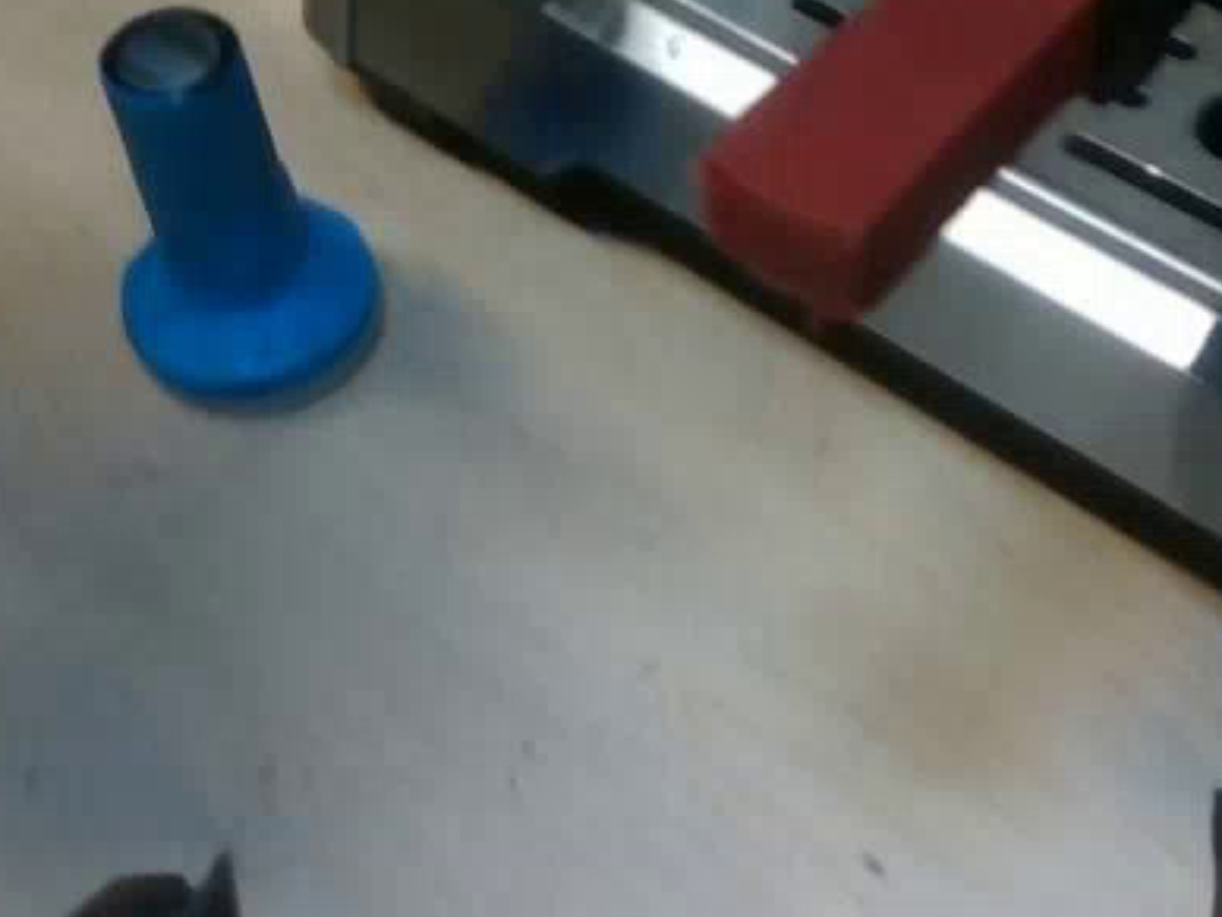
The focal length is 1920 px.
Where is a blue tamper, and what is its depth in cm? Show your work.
Pixel: (253, 294)
Edges: (102, 58), (307, 387)
Size in the image = √((307 - 102)² + (387 - 58)²) = 388 px
Real size ≈ 7.2 cm
Depth = focal length · real size / size in the image = 1920 · 7.2 / 388 = 35.6 cm
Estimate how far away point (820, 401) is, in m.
0.38
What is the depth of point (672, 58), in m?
0.36
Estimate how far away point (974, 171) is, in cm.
21.0
